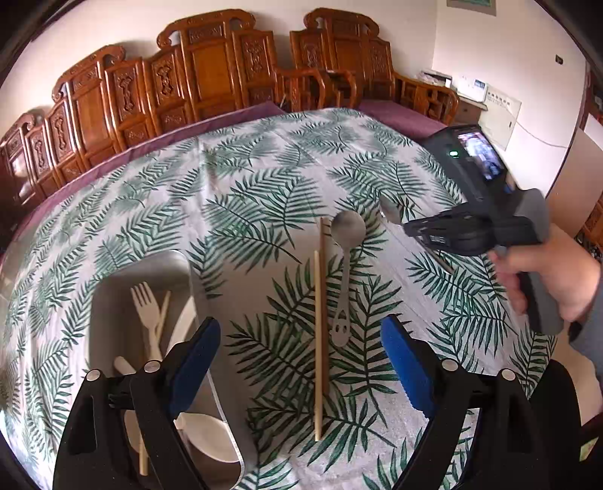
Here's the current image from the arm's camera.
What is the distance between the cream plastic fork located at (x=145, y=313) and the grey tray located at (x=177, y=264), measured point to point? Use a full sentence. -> Taking depth into account, the cream plastic fork located at (x=145, y=313) and the grey tray located at (x=177, y=264) are 65 millimetres apart.
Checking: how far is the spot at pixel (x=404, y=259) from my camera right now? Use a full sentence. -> The distance from the camera to the spot at pixel (x=404, y=259) is 259 millimetres.
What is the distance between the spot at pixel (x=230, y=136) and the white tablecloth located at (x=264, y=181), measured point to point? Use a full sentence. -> The distance from the spot at pixel (x=230, y=136) to the white tablecloth located at (x=264, y=181) is 253 millimetres.
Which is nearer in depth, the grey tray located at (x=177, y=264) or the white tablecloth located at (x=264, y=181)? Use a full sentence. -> Between the white tablecloth located at (x=264, y=181) and the grey tray located at (x=177, y=264), the nearer to the camera turns out to be the grey tray.
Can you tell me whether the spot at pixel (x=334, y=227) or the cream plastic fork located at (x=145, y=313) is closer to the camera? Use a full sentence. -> Between the spot at pixel (x=334, y=227) and the cream plastic fork located at (x=145, y=313), the one that comes first in depth is the cream plastic fork located at (x=145, y=313).
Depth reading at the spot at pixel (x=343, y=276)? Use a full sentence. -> The spot at pixel (x=343, y=276) lies at roughly 241 millimetres from the camera.
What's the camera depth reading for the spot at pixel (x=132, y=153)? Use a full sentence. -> The distance between the lens and the spot at pixel (x=132, y=153) is 804 millimetres.
